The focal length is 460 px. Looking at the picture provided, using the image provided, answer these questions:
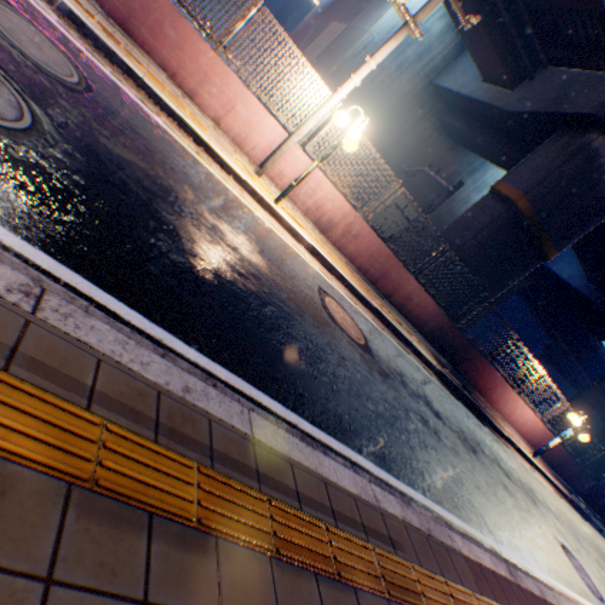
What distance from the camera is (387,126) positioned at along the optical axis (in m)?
21.8

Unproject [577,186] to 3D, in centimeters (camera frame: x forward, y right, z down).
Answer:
(1432, 864, -365)

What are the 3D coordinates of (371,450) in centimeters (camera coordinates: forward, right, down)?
(482, 73, 156)

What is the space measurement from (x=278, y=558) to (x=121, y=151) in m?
4.32

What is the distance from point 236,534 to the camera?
2070 mm

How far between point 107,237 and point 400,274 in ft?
33.8

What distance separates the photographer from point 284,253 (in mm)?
7871

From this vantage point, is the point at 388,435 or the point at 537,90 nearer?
the point at 388,435

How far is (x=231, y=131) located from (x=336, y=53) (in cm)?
1358

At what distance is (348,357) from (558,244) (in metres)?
12.3

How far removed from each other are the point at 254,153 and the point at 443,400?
715 cm

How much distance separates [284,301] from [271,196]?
4.16 meters

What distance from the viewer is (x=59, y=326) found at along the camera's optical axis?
209cm

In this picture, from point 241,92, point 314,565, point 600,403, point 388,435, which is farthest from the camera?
point 600,403

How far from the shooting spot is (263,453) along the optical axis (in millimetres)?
2720

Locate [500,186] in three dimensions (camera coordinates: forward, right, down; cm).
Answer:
(1497, 650, -381)

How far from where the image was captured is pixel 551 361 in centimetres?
6639

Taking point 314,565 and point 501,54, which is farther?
point 501,54

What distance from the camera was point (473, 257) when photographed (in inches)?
595

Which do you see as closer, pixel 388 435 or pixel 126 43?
pixel 388 435

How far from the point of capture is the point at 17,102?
3759 millimetres

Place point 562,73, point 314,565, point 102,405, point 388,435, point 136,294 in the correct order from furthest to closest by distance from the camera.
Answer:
point 562,73 → point 388,435 → point 136,294 → point 314,565 → point 102,405

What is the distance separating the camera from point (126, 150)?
503 centimetres
